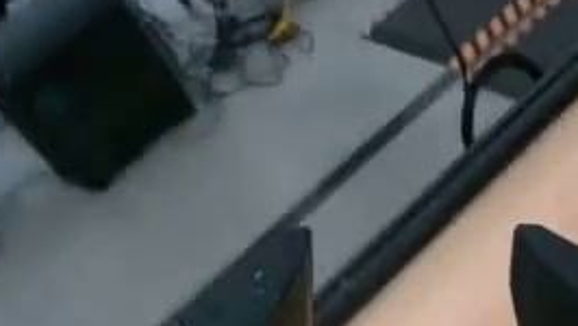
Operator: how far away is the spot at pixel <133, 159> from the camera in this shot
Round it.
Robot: 249 cm
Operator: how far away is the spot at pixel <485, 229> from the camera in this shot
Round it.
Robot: 42 cm
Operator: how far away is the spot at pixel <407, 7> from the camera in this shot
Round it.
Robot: 241 cm
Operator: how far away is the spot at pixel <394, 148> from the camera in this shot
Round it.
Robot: 191 cm
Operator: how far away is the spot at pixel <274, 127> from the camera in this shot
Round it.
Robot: 225 cm
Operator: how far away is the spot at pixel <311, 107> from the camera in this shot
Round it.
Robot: 224 cm
